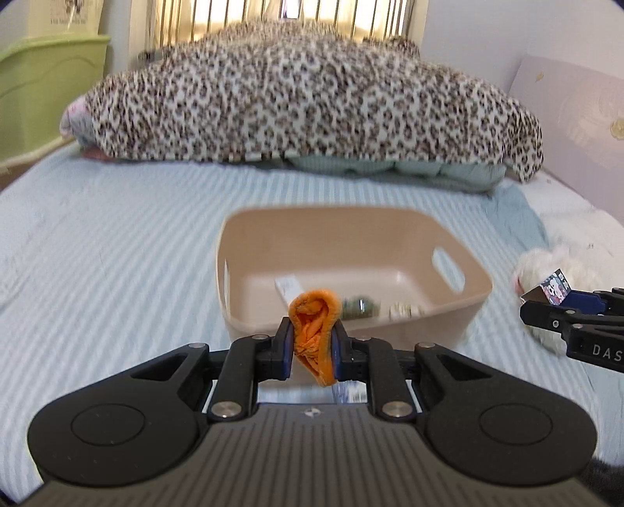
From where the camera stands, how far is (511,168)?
768mm

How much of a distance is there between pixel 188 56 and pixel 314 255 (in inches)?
28.92

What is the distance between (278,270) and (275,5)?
1.910 m

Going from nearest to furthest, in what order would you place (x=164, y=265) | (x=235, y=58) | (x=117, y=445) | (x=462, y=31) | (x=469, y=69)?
(x=117, y=445) → (x=164, y=265) → (x=235, y=58) → (x=462, y=31) → (x=469, y=69)

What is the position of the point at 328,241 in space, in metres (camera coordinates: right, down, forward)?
(0.022, -0.017, 0.418)

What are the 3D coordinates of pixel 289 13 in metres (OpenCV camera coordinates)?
(-0.154, -1.590, 1.431)

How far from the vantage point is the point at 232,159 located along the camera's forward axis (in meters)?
0.714

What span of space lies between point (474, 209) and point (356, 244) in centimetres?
48.8

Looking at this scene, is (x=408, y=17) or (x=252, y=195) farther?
(x=408, y=17)

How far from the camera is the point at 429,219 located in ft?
1.333

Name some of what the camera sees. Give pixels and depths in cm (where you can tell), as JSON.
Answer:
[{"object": "white box", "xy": [287, 287], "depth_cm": 40.1}, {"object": "beige plastic bin", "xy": [464, 308], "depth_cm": 26.1}, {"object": "pink headboard", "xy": [577, 117]}]

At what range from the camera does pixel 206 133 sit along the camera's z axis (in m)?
0.675

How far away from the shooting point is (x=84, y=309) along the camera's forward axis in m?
0.309

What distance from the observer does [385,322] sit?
0.749 ft

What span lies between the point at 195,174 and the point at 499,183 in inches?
36.19

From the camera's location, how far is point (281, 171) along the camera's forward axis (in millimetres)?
722

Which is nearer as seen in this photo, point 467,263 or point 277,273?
point 467,263

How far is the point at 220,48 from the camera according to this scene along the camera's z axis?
26.67 inches
